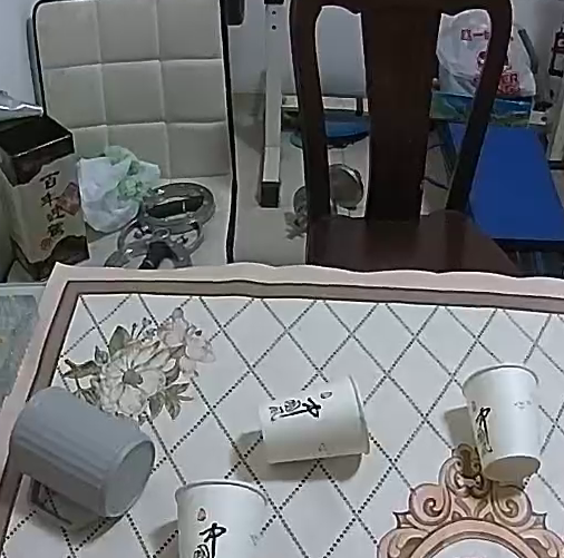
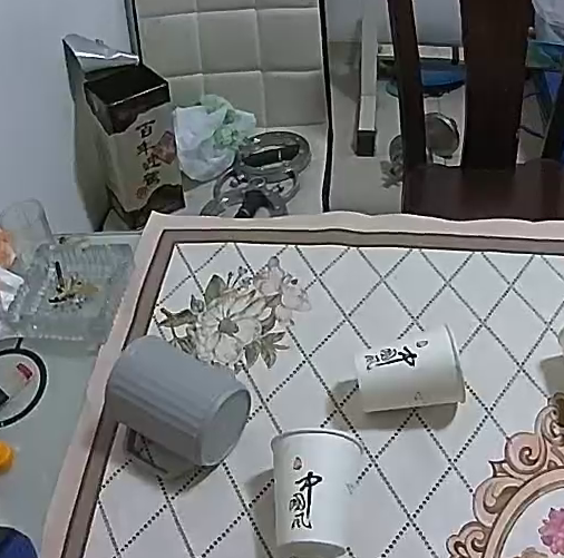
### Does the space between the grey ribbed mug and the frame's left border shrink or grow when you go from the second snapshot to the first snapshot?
Shrink.

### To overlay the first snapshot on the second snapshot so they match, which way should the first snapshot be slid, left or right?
Right.

